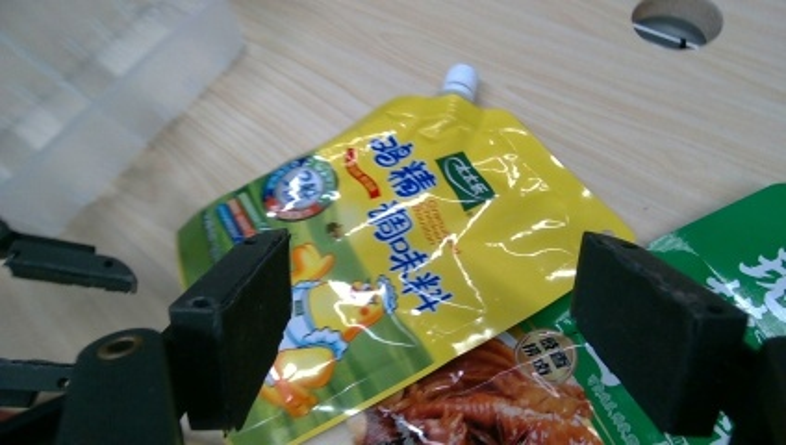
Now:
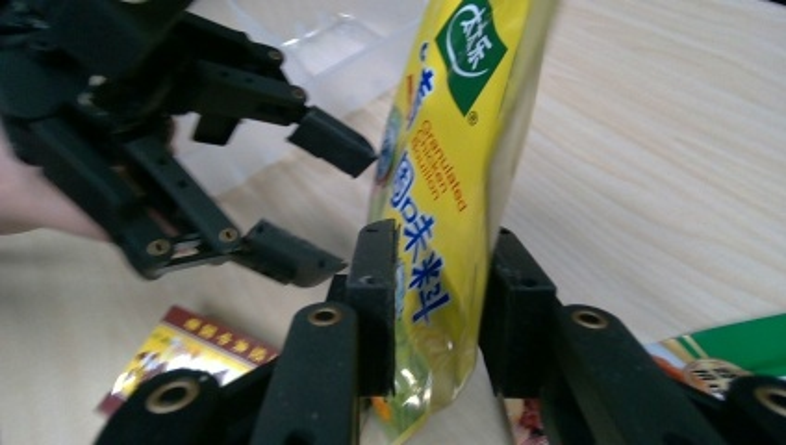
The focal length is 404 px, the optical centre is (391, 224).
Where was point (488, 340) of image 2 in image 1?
on the gripper
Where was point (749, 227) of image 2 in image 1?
[576, 175]
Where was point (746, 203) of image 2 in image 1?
[573, 148]
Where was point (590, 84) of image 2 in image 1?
[420, 37]
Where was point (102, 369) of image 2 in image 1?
out of view
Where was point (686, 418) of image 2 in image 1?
on the gripper
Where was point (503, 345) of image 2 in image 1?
on the gripper
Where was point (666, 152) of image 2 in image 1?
[498, 105]
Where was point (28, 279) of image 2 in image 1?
out of view
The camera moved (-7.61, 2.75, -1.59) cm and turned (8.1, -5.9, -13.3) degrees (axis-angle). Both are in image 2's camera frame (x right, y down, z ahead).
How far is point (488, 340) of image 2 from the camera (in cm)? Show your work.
Match in image 1: it moves with the camera, so can't triangulate
Depth: about 8.3 cm
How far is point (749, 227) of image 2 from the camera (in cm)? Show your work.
Match in image 1: (576, 175)
Lens distortion: small
With the camera's turn undone = (576, 175) rotated by (-8.1, 5.9, 13.3) degrees = (629, 282)
Shift in x = 629 - 749 = -120 px
Pixels from centre = 629 - 391 = 238 px
Depth = (focal length * move right - pixels from centre * move ahead) / shift = (404 * (-7.61) - 238 * (-1.59)) / (-120) = (-3074.44 - (-378.42)) / (-120) = -2696.02 / (-120) = 22.5 cm
